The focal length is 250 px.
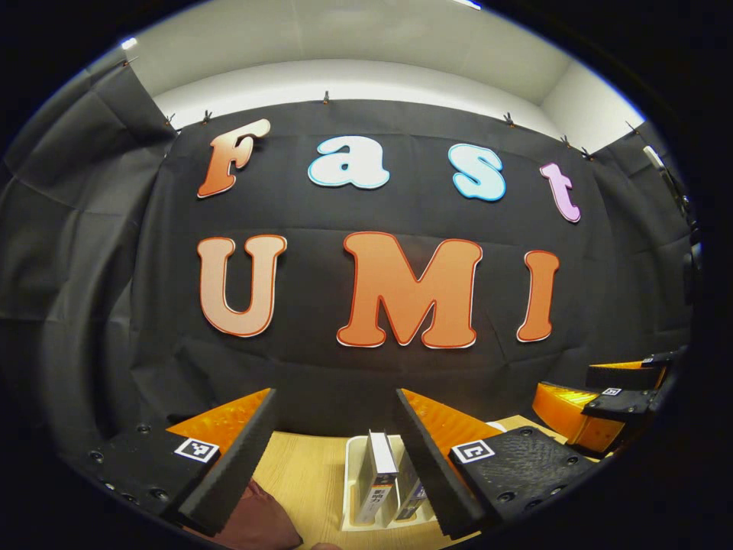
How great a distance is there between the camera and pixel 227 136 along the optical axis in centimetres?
66.0

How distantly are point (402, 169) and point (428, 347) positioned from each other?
0.60 m

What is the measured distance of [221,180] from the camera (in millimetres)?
649

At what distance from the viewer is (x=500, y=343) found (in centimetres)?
56.8

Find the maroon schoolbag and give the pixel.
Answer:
[256,520]

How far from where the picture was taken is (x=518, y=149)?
2.450 feet

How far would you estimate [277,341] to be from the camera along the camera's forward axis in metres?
0.62

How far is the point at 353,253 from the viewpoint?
63.5cm

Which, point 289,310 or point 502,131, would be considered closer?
point 289,310

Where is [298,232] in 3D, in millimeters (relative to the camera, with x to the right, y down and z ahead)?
(-184, -134, 644)

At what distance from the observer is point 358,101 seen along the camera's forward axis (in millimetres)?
716

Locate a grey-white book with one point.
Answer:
(376, 478)

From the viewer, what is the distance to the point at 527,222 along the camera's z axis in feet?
2.15

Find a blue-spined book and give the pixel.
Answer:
[411, 493]

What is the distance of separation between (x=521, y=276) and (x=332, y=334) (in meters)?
0.57

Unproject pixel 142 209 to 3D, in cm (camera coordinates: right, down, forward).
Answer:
(-78.1, -27.5, 56.2)

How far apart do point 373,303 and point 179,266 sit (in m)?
0.63

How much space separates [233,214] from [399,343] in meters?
0.65

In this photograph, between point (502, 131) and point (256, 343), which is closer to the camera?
point (256, 343)
